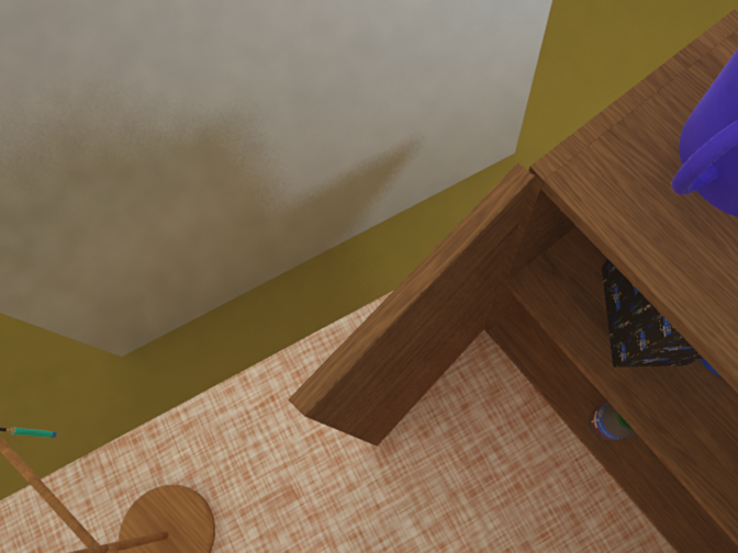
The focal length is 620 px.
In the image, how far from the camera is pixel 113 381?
5.043ft

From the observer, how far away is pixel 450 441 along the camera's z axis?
0.787 metres

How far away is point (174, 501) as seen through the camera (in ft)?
2.586

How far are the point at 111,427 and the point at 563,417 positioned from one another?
3.712ft

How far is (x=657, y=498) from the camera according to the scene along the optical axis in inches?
28.66

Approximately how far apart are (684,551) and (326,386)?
0.586 metres

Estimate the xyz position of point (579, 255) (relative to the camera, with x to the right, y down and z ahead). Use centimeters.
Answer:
(20.7, -2.1, 59.9)

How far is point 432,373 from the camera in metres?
0.707

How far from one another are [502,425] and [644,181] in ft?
1.563

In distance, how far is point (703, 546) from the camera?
2.320 feet

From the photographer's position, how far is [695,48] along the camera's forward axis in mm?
403

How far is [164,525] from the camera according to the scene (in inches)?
30.77

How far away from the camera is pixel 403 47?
100.5cm

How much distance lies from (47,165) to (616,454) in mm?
832

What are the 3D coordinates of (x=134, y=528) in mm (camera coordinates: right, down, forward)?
(-283, 306, 784)

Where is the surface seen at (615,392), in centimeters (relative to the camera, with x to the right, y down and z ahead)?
(22.6, 10.6, 55.7)
